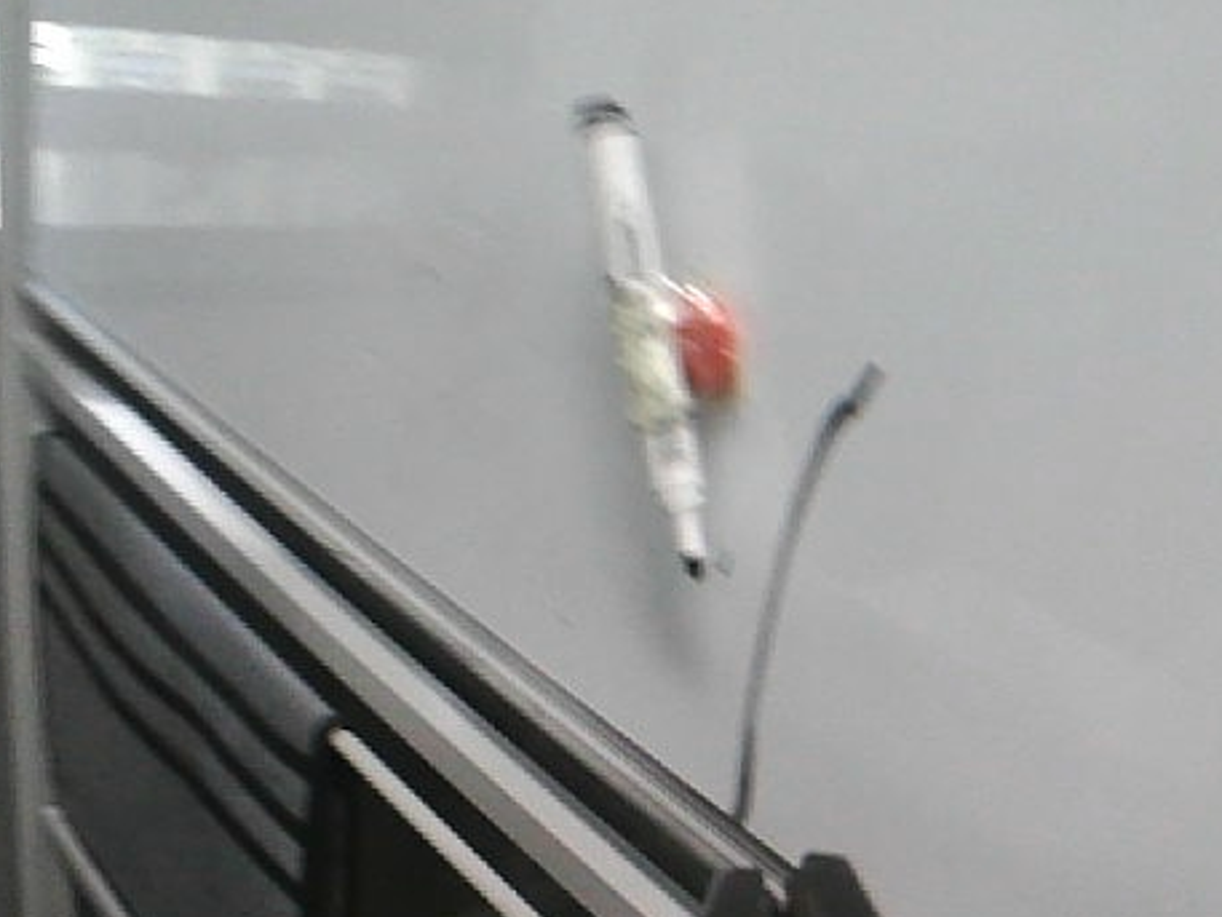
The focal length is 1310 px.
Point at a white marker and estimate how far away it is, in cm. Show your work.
Pixel: (645, 311)
Endpoints: (606, 99), (687, 573)
Apparent span = sqrt((687 - 606)^2 + (573 - 99)^2) = 481 px
Actual span: about 13.1 cm
Distance from the camera = focal length * actual span / apparent span = 1310 * 13.1 / 481 = 35.7 cm
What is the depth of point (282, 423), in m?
0.59
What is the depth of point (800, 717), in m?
0.37
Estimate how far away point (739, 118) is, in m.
0.35
